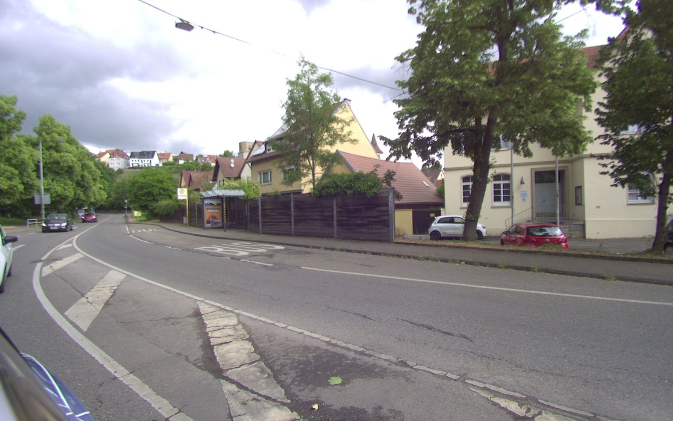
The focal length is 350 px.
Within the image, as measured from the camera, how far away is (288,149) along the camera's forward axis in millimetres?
17253

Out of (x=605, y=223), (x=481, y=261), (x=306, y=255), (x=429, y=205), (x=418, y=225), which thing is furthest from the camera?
(x=429, y=205)

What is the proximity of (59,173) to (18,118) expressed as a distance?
1567 centimetres

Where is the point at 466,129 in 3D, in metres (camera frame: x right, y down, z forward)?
(5.60, -3.18, 14.45)

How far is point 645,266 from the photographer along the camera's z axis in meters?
7.53

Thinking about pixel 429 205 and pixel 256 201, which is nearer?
pixel 256 201

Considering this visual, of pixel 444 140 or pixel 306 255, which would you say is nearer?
pixel 306 255

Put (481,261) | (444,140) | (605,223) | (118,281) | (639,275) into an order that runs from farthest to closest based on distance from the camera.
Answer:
(605,223) > (444,140) > (481,261) > (118,281) > (639,275)

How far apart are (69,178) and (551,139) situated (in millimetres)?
60293

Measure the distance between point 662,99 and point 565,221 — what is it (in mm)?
13942

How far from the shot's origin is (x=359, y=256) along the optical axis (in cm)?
1114

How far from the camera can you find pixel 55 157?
157ft

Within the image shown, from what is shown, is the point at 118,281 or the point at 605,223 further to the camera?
the point at 605,223

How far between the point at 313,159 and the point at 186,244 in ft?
24.6

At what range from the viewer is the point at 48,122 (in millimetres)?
49845

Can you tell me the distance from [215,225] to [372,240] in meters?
16.3

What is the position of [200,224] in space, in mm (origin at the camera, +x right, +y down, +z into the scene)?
(-10977, 1217, 29306)

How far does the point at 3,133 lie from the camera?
35.7 meters

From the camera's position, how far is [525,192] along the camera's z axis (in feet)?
75.3

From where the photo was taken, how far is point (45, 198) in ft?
142

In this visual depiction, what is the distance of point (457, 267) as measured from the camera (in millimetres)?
8661

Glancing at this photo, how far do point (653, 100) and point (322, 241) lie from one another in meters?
10.9

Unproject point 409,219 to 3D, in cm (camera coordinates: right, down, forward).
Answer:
(582, 73, 2600)
